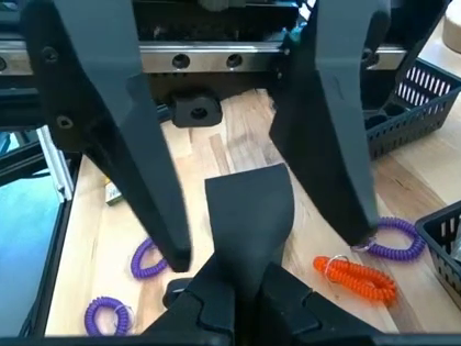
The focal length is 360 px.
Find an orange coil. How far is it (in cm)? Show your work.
Pixel: (361, 279)
Edges: (350, 289), (360, 265)
Apparent span = √((360 − 350)² + (289 − 265)²) = 26 px
Physical span ≈ 2.2 cm
Depth = focal length × physical span / apparent span = 360 × 2.2 / 26 = 30.5 cm
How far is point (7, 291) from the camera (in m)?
1.609
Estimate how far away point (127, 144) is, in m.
0.087
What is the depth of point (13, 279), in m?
1.653
